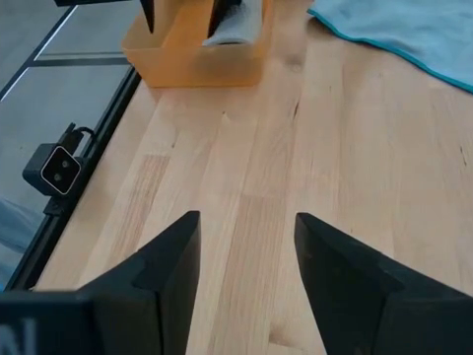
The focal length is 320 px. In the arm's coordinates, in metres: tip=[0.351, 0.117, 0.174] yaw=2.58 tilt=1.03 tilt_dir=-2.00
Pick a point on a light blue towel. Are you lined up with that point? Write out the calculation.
Light blue towel: pixel (465, 38)
Going straight down, the gripper lands at: (283, 339)
Offset right in the picture ≈ 0.250 m
Offset up in the picture ≈ 0.310 m
Picture right, in the arm's axes = (cos(yaw), sin(yaw)) = (cos(2.58), sin(2.58)) = (-0.846, 0.533)
Picture up, in the arm's axes = (-sin(yaw), cos(yaw)) = (-0.533, -0.846)
Move = offset right × picture right + offset up × picture up = 0.250 × (-0.846, 0.533) + 0.310 × (-0.533, -0.846) = (-0.377, -0.129) m
Goal = tip + move = (0.351, 0.117) + (-0.377, -0.129) = (-0.026, -0.012) m
Distance to move = √((-0.377)² + (-0.129)²) = 0.398 m
Lined up (within 0.02 m)? 0.398 ≥ 0.02, so no
